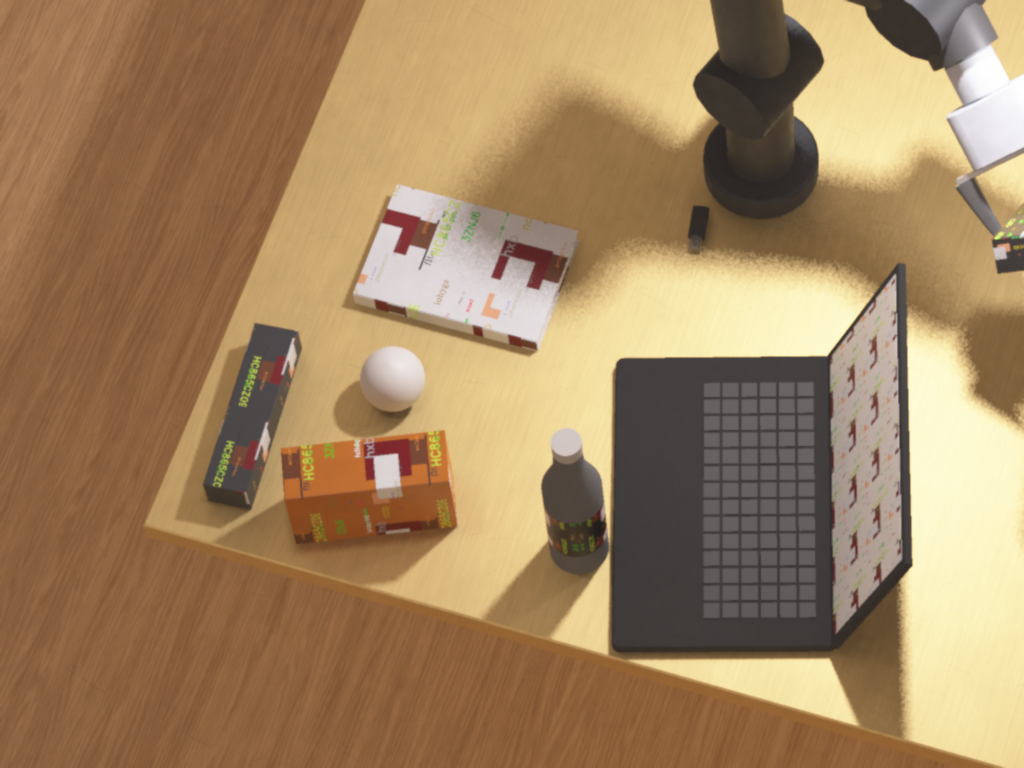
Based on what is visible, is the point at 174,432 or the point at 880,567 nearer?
the point at 880,567

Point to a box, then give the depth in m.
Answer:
[252,416], 4.094 m

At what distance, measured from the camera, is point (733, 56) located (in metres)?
3.992

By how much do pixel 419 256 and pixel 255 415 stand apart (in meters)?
0.252

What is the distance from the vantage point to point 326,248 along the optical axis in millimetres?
4226

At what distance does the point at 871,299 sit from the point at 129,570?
4.098 feet

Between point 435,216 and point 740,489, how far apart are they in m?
0.450

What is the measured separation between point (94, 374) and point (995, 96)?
1.546 metres

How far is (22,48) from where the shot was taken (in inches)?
207.12

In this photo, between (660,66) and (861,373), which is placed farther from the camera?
(660,66)

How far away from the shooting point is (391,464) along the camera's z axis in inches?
156.90

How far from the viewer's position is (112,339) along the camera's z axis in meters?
5.045

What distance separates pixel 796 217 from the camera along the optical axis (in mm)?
4205

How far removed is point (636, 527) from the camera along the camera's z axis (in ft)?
13.236

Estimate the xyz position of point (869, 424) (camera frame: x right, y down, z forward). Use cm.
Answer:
(35.1, 4.0, 394.9)

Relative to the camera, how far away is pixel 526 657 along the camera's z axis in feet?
15.747

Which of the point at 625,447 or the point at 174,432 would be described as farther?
the point at 174,432

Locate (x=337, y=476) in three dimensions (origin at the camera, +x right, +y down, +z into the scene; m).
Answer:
(-0.173, 0.092, 3.983)
